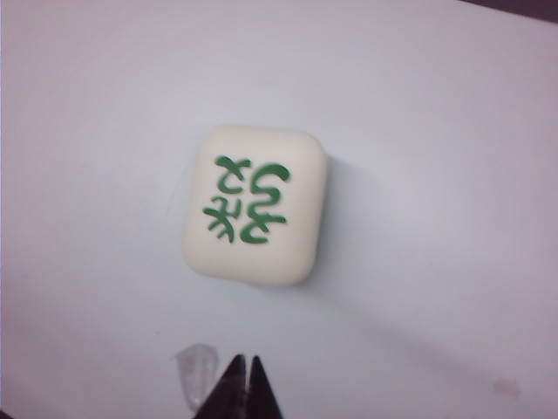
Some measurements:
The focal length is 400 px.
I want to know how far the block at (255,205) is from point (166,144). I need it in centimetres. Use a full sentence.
A straight line from the block at (255,205) to point (166,144) would be 12.6 cm long.
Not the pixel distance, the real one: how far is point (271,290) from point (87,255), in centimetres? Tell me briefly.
Between point (271,290) and point (87,255), the distance is 15.7 cm.
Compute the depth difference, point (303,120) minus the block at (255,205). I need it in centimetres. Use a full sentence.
The camera's distance to point (303,120) is greater than its distance to the block at (255,205) by 6.6 cm.
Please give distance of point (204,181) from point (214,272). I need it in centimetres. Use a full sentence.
The actual distance between point (204,181) and point (214,272) is close to 5.9 cm.
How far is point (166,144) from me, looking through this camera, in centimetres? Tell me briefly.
The depth at point (166,144) is 32.8 cm.
